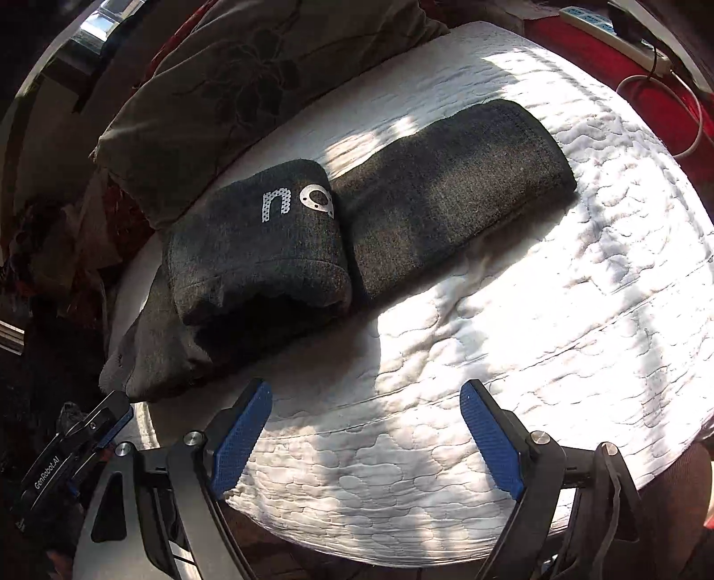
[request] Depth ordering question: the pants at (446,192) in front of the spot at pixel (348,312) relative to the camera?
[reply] Yes.
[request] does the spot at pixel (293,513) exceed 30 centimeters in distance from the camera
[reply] No.
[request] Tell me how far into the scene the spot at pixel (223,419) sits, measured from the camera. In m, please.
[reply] Maybe 0.079 meters.
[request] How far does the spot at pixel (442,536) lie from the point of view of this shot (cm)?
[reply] The camera is 12.4 centimeters from the spot at pixel (442,536).
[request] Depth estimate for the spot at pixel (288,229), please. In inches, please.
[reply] It's roughly 6.1 inches from the lens.
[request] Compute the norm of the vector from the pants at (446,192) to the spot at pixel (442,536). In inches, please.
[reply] Roughly 8.5 inches in a straight line.
